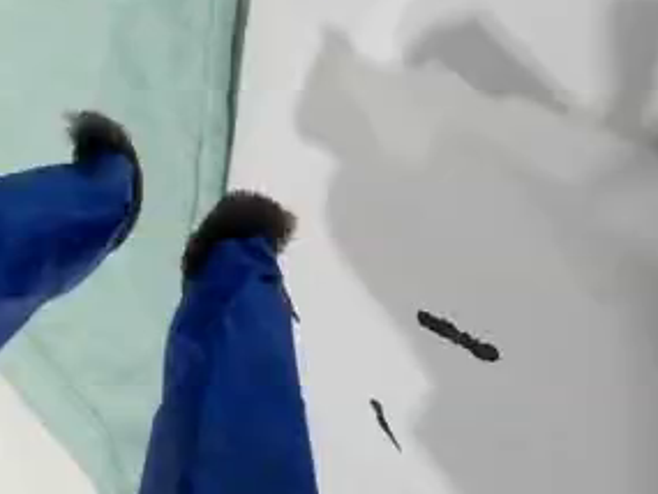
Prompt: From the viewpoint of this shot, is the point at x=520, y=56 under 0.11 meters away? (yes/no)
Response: No

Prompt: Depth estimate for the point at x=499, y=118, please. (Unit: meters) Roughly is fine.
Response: Depth: 0.18 meters.

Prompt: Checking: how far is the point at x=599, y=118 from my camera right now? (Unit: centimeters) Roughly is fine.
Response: About 17 centimeters from the camera.

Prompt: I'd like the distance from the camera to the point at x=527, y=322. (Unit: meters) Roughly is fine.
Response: Estimated at 0.18 meters.

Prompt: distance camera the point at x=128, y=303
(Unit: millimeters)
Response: About 256 millimeters.

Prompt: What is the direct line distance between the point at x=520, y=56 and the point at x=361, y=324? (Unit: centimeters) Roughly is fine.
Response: 6 centimeters

